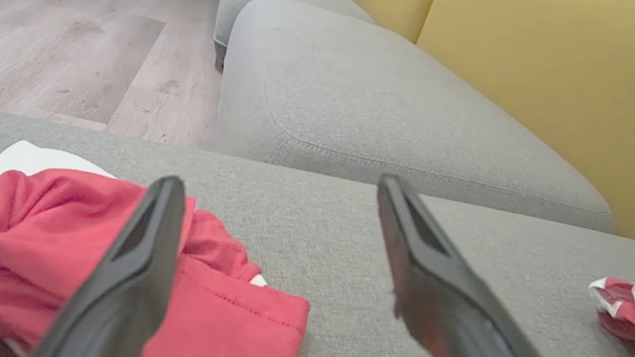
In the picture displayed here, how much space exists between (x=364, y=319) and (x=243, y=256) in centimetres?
7.4

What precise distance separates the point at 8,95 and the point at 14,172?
3.706 feet

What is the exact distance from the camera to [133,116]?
1254mm

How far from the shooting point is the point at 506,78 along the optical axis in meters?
1.165

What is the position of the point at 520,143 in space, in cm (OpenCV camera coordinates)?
(33.3, -5.8, 83.5)

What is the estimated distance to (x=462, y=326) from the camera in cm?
7.5

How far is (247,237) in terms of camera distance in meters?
0.308

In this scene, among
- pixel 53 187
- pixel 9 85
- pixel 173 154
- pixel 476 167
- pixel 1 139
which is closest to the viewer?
pixel 53 187

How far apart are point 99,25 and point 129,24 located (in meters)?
0.167

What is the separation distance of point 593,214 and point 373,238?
0.534 m

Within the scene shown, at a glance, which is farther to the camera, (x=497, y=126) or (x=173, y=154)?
(x=497, y=126)

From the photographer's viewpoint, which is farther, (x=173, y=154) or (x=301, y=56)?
(x=301, y=56)

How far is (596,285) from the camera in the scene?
332 millimetres

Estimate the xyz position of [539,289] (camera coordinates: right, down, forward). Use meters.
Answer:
(0.156, 0.078, 0.363)

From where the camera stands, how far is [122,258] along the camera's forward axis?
0.262 feet

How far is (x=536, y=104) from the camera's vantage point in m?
1.045

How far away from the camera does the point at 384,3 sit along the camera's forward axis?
1.954m

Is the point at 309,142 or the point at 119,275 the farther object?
the point at 309,142

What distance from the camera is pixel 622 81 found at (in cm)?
85.7

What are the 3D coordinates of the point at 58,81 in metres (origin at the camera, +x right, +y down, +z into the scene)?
(-0.719, -0.270, 1.306)

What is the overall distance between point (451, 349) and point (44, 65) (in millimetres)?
1576

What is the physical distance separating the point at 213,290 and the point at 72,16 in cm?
199.1

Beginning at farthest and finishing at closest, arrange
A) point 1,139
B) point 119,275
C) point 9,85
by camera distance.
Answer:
point 9,85 > point 1,139 > point 119,275
